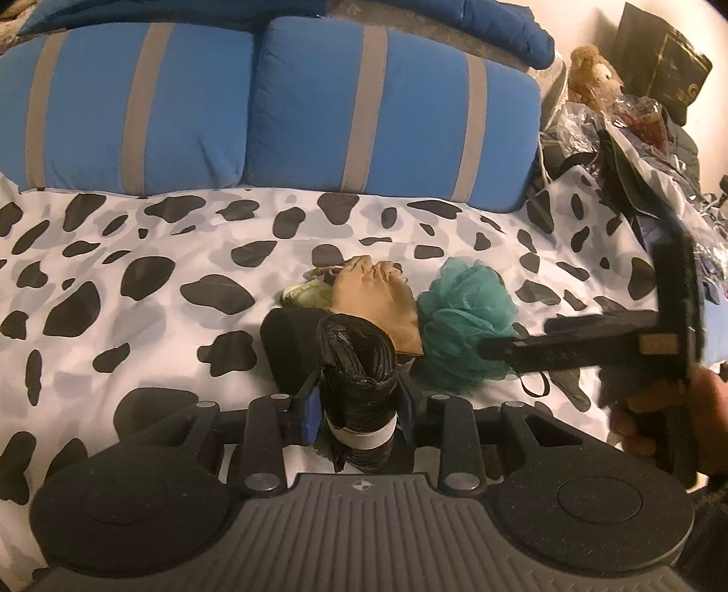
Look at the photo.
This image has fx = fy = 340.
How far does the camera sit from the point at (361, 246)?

Roughly 48.3 cm.

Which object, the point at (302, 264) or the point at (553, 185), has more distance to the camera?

The point at (553, 185).

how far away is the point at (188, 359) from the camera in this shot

Roughly 28.8 cm.

